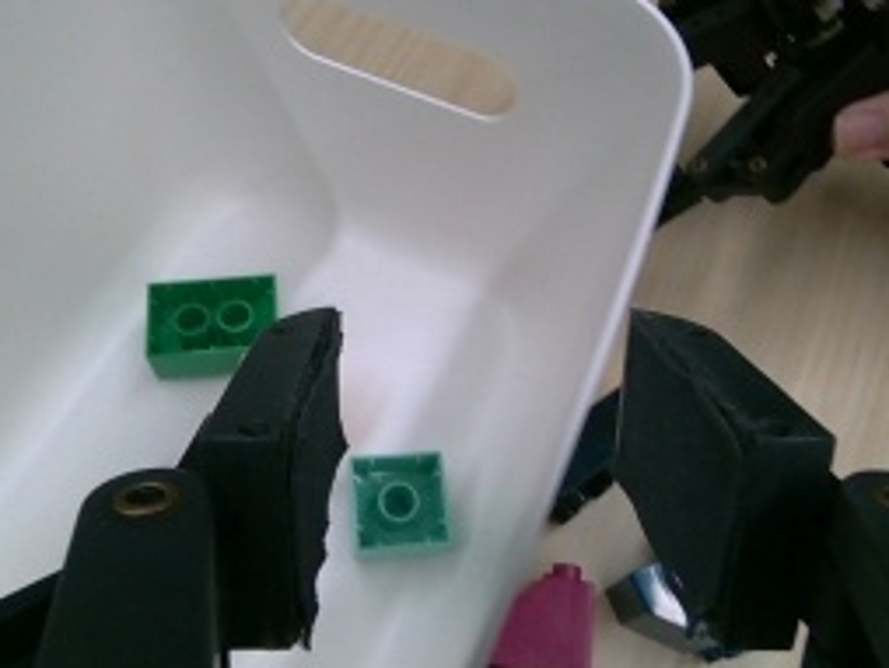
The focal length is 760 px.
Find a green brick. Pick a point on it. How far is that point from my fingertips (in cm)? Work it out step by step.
Where the fingertips would meet: pixel (484, 386), depth ≈ 11.4 cm
Green brick: pixel (211, 323), depth ≈ 28.3 cm
Ahead = object depth − fingertip depth = 28.3 − 11.4 = 16.9 cm
Right of the fingertips ≈ -8.7 cm
Down from the fingertips ≈ -1.2 cm
Straight-line distance = √(ahead² + right² + down²) = √(16.9² + (-8.7)² + (-1.2)²) = 19.0 cm
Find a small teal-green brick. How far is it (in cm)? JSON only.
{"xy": [404, 501], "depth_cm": 25.5}
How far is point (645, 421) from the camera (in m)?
0.095
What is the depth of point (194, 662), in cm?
5.2
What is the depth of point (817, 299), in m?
0.327
